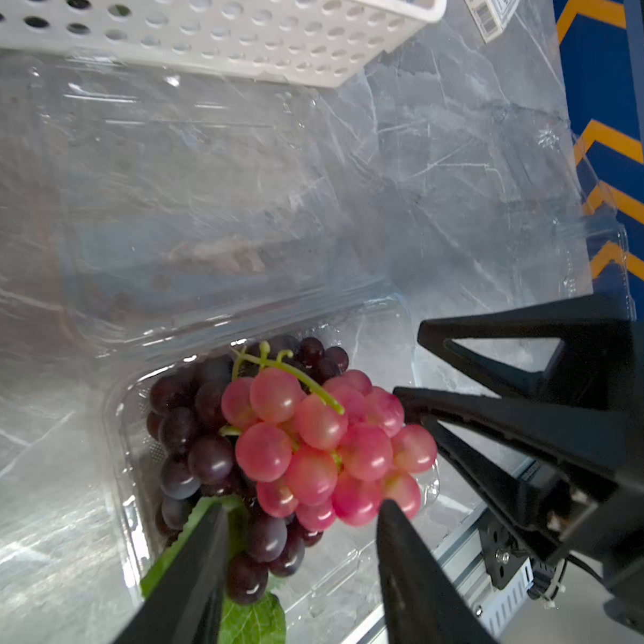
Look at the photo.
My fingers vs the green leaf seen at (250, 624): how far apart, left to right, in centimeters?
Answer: left by 2.4 cm
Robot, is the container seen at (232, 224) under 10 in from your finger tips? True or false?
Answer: true
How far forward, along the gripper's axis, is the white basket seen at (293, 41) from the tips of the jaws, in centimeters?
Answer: 17.1 cm
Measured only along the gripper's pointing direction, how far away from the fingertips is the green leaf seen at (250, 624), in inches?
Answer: 0.8 in
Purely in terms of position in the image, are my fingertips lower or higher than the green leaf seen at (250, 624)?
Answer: higher
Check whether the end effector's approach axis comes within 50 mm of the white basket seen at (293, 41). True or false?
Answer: false
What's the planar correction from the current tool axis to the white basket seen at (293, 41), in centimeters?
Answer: left by 0.6 cm, then up by 12.4 cm
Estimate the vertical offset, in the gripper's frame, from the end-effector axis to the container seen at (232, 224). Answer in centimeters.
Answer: up by 3.7 cm
